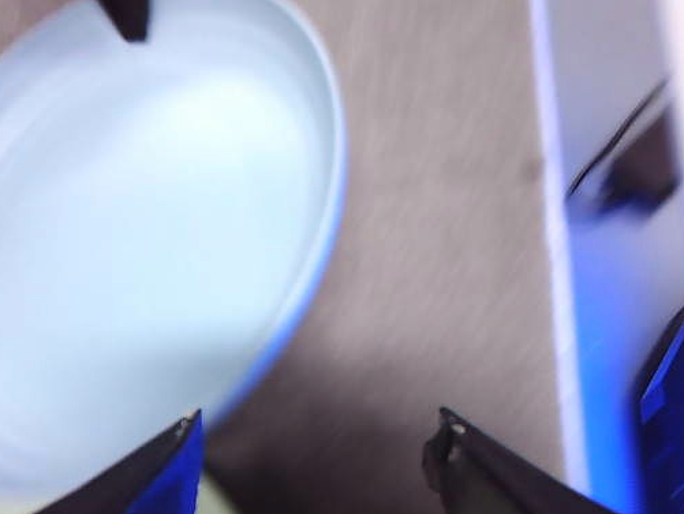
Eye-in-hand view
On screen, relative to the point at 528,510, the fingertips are higher.
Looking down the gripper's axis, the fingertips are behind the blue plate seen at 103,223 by 147 mm.
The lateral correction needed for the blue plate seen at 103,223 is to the left.
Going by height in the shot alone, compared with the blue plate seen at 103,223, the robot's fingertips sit lower.
